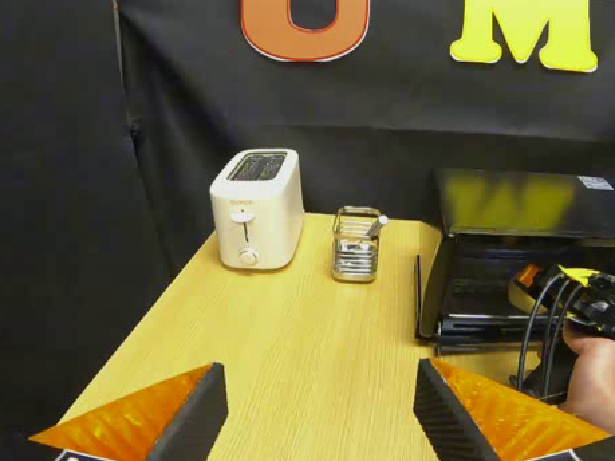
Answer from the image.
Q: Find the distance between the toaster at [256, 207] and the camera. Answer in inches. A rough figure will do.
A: It's roughly 25 inches from the lens.
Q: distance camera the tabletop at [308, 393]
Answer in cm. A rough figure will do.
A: Close to 48 centimeters.
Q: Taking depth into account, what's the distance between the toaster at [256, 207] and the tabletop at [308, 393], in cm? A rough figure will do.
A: About 32 centimeters.
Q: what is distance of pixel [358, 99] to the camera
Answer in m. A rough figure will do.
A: I'd estimate 0.85 meters.
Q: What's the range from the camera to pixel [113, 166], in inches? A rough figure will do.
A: 36 inches from the camera.
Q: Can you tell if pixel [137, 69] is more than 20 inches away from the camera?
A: yes
